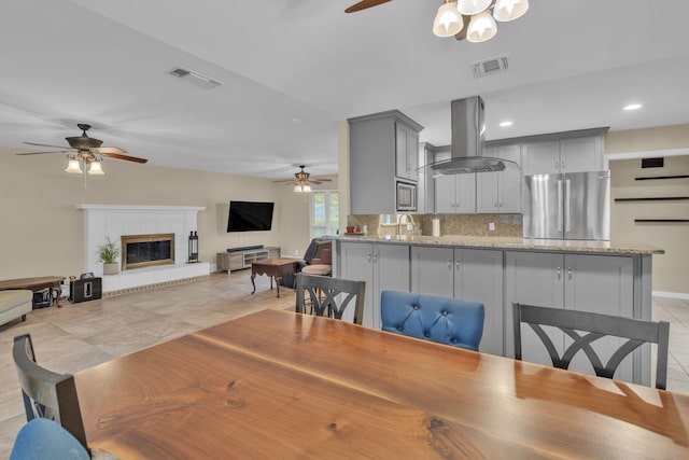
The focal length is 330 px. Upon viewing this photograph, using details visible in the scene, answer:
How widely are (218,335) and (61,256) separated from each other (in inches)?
240

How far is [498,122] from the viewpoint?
162 inches

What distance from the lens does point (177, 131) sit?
4.45 meters

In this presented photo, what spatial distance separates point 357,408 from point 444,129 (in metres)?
4.20

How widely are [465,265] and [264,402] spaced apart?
2352 millimetres

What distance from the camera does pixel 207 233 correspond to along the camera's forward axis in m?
8.13

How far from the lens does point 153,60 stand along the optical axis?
2482mm

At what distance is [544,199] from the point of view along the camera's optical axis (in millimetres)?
4629

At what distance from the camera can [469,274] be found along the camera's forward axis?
2865 millimetres

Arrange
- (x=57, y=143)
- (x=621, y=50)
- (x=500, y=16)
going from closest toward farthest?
(x=500, y=16)
(x=621, y=50)
(x=57, y=143)

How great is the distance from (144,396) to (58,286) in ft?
18.6

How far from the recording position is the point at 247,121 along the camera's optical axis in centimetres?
403

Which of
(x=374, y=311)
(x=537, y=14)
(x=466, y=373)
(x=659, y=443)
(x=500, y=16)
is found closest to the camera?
(x=659, y=443)

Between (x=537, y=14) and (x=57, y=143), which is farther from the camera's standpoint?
(x=57, y=143)

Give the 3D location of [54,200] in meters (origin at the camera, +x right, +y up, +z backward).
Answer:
(-4.98, 0.50, -5.61)

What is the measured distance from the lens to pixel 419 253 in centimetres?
312

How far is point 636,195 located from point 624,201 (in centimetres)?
18

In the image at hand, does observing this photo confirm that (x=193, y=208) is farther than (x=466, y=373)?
Yes

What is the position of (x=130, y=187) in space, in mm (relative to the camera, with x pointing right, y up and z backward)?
(-4302, 845, -6582)

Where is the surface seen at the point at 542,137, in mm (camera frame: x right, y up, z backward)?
(2835, 1329, -4691)

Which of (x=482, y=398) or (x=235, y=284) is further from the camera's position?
(x=235, y=284)

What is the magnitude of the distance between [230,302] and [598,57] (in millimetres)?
5279

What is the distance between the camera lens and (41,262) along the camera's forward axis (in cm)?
548
